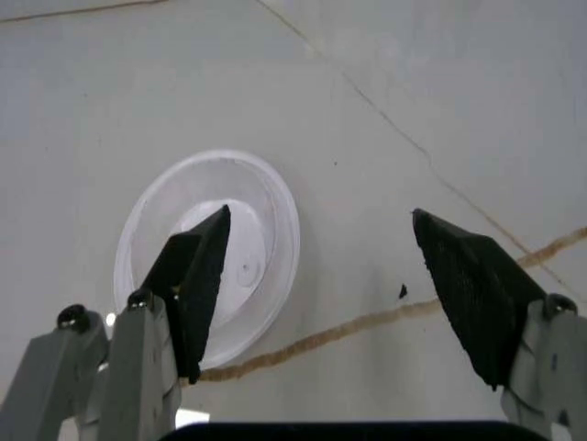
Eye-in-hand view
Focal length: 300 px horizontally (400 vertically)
Query: Estimate the distance between the camera and the surface at (x=187, y=72). (in m) Digits only.
Result: 0.251
Query: Estimate the distance between the camera and the surface at (x=74, y=70). (in m) Digits only.
Result: 0.271
Query: Estimate the distance between the camera and the surface at (x=64, y=138). (in m) Digits only.
Result: 0.230
Query: Estimate the distance between the camera and the surface at (x=262, y=213). (in m) Digits only.
Result: 0.180
Query: Estimate the distance between the camera and the surface at (x=350, y=367). (in m) Digits only.
Result: 0.137
Query: Estimate the distance between the camera and the surface at (x=423, y=318). (in m) Digits only.
Result: 0.144
Query: The surface at (x=137, y=110) is less than 0.16m from camera, true? Yes or no?
Result: no
